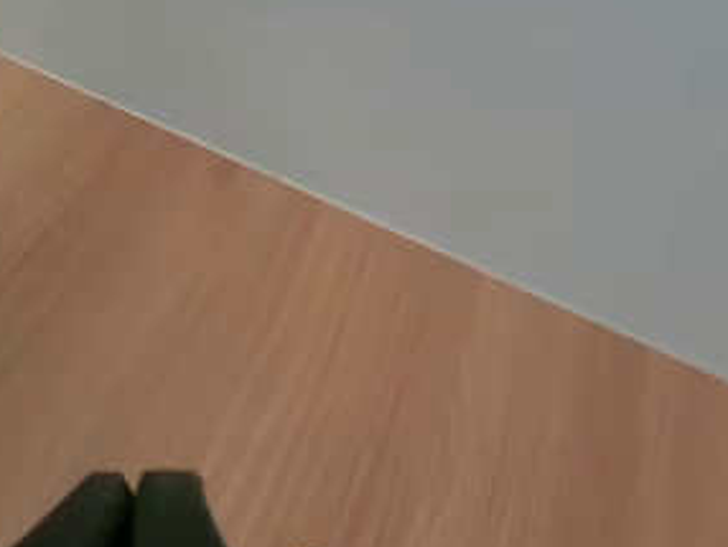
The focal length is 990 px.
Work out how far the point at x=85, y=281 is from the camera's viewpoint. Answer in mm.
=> 388 mm
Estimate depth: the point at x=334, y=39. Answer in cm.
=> 41.4 cm
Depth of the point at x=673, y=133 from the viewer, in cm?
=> 40.4 cm
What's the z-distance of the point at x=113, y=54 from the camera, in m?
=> 0.448 m
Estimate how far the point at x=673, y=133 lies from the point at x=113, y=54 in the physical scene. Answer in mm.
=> 247 mm
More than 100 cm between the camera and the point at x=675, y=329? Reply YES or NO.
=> NO
